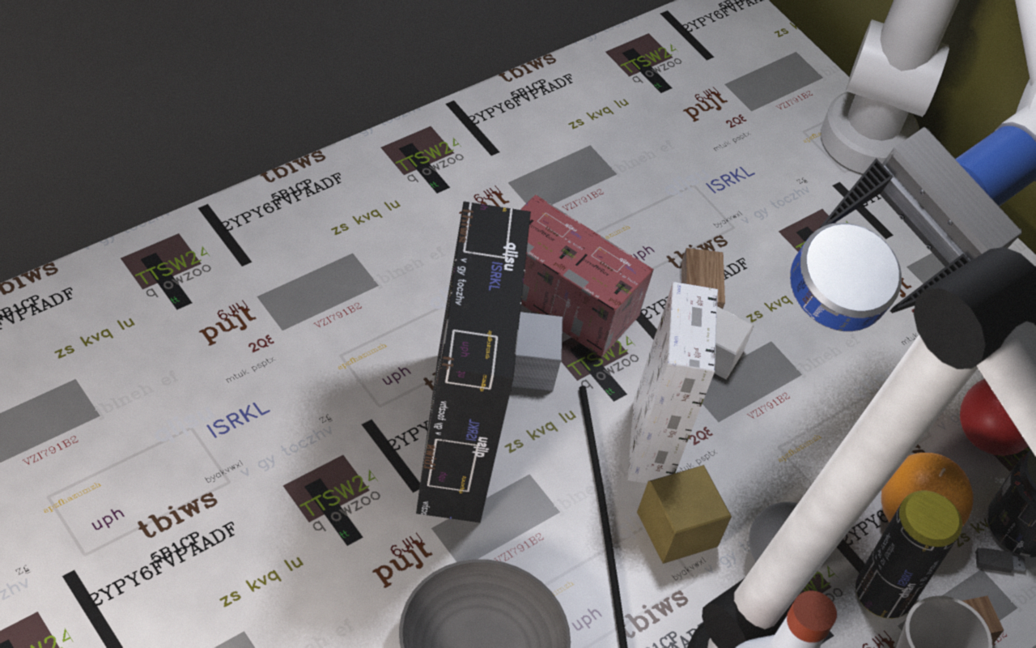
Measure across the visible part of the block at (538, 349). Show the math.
Physical span: about 6.8 cm
Endpoints: (534, 388), (543, 315)
Apparent span = sqrt((543 - 534)^2 + (388 - 315)^2) = 74 px
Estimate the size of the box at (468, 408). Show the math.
Physical span: about 27.7 cm
Endpoints: (453, 519), (498, 207)
Apparent span = sqrt((498 - 453)^2 + (519 - 207)^2) = 315 px
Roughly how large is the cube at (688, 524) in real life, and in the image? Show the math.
Physical span: about 7.5 cm
Endpoints: (665, 476), (702, 551)
Apparent span = sqrt((702 - 665)^2 + (551 - 476)^2) = 84 px
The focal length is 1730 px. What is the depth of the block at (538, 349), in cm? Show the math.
Depth = focal length * physical span / apparent span = 1730 * 6.8 / 74 = 159.0 cm
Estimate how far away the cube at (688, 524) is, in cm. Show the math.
Depth = focal length * physical span / apparent span = 1730 * 7.5 / 84 = 154.5 cm
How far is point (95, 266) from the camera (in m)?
1.626
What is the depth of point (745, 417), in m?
1.622
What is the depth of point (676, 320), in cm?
144.7
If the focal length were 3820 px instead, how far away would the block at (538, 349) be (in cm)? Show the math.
Depth = focal length * physical span / apparent span = 3820 * 6.8 / 74 = 351.0 cm
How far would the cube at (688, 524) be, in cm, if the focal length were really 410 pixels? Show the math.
Depth = focal length * physical span / apparent span = 410 * 7.5 / 84 = 36.6 cm
